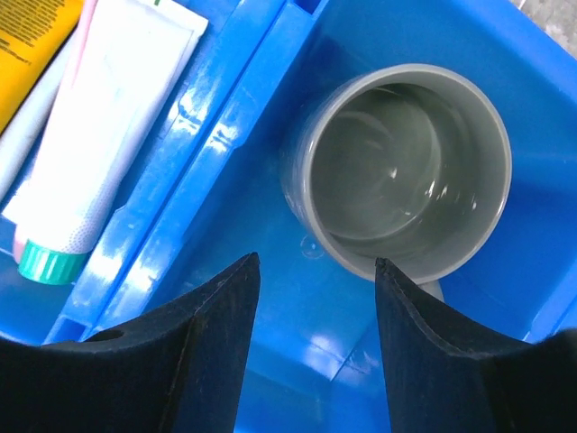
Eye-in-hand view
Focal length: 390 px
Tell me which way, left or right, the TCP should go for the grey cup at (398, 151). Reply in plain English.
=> Relative to the end effector, the grey cup at (398, 151) falls on the right.
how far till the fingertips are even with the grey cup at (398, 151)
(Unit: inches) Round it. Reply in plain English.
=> For the fingertips to be even with the grey cup at (398, 151), the arm must advance 4 inches.
